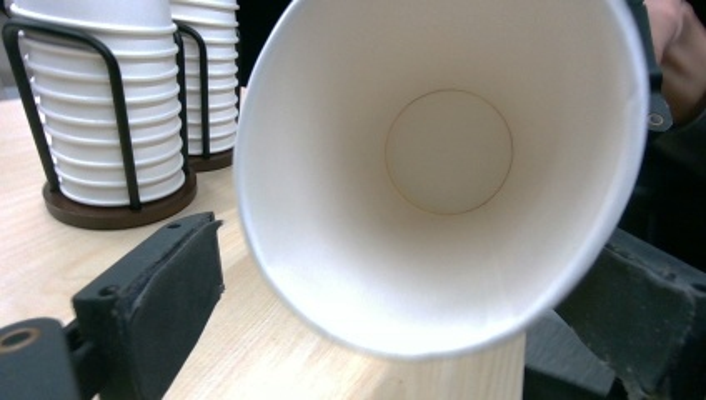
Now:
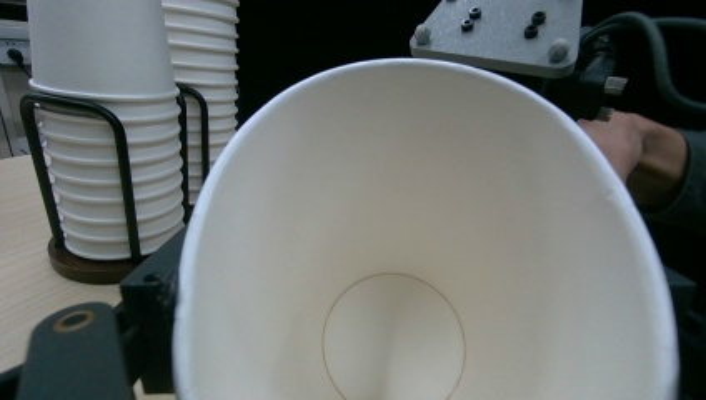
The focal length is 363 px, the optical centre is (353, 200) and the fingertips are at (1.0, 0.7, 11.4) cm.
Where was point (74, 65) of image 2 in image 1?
out of view
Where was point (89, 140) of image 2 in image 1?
[80, 75]
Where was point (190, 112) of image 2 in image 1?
[188, 54]
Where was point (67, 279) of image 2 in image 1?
[64, 224]
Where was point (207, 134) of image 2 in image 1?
[206, 78]
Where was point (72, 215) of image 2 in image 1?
[66, 158]
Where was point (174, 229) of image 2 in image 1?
[174, 176]
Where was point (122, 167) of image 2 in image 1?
[117, 107]
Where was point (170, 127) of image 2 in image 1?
[168, 66]
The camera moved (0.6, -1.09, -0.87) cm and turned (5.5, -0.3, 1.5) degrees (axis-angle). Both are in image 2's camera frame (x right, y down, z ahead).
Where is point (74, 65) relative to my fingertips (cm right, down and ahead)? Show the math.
Match in image 1: out of view, so can't triangulate
Depth: about 21.7 cm
Right of the camera: about -16.9 cm
Down from the camera: about -8.2 cm
Offset = (right, down, depth) - fingertips = (-16.9, -8.2, 21.7) - (1.0, 0.7, 11.4) = (-17.9, -8.9, 10.3) cm
Would closing now pinch that exact spot? no
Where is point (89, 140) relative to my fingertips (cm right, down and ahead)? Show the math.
Match in image 1: (80, 75)
Lens distortion: small
Without the rotation = (80, 75) rotated by (-5.5, 0.3, -1.5) degrees = (88, 120)
Shift in y = 120 - 140 = -20 px
Pixels from centre = 120 - 200 = -80 px
Depth = (focal length * move down - pixels from centre * move ahead) / shift = (363 * (-1.09) - (-80) * (-0.87)) / (-20) = (-395.67 - 69.6) / (-20) = -465.27 / (-20) = 23.3 cm
Right of the camera: about -17.2 cm
Down from the camera: about -3.9 cm
Offset = (right, down, depth) - fingertips = (-17.2, -3.9, 23.3) - (1.0, 0.7, 11.4) = (-18.2, -4.6, 11.9) cm
Would closing now pinch that exact spot? no
